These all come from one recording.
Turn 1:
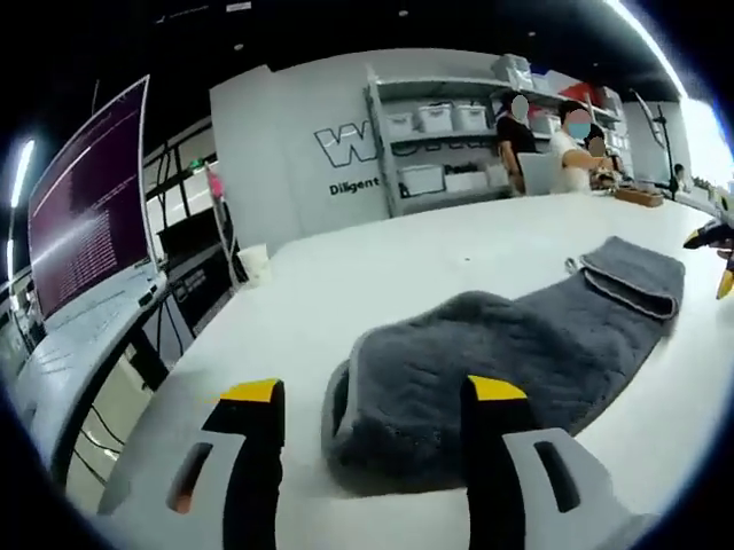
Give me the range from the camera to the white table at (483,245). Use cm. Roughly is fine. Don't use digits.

forty-six centimetres

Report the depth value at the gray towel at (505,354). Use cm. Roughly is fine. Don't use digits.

eighteen centimetres

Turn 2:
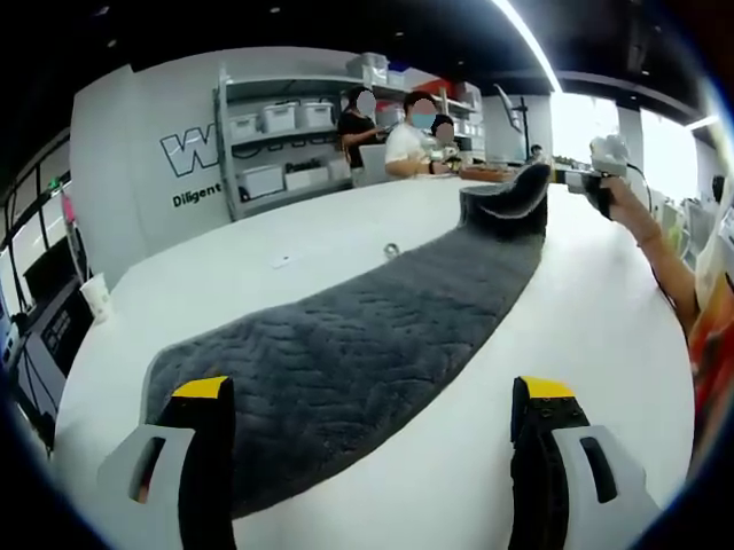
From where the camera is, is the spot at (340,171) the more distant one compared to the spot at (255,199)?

yes

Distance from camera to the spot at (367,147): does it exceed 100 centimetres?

yes

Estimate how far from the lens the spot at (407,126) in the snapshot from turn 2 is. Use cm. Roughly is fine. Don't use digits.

one hundred forty-four centimetres

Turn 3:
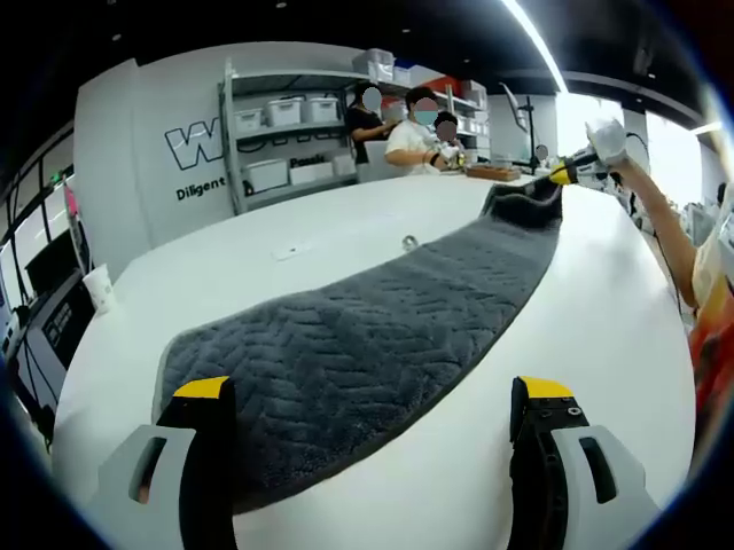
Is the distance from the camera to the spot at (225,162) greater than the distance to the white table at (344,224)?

yes

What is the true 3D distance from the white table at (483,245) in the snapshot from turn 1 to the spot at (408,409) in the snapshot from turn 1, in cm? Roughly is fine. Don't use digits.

forty centimetres

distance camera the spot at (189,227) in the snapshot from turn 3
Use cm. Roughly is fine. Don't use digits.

one hundred ninety-two centimetres

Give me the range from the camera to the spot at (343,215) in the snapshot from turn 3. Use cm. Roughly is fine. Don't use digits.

fifty-seven centimetres

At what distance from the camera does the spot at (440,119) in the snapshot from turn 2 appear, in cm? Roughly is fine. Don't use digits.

one hundred seventy-seven centimetres

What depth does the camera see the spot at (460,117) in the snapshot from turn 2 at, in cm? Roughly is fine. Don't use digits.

three hundred eighty-six centimetres

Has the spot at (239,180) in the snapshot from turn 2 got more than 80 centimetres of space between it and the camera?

yes

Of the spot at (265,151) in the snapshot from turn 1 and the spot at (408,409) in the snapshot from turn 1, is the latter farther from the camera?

no

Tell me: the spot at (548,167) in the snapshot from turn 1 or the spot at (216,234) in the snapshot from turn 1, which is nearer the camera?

the spot at (548,167) in the snapshot from turn 1

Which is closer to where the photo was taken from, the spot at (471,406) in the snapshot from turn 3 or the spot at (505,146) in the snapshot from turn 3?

the spot at (471,406) in the snapshot from turn 3

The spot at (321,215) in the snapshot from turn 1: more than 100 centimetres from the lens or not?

yes

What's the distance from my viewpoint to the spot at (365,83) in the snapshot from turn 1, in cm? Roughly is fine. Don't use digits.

two hundred ten centimetres

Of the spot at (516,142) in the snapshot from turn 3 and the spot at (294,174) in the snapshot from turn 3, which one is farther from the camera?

the spot at (516,142) in the snapshot from turn 3

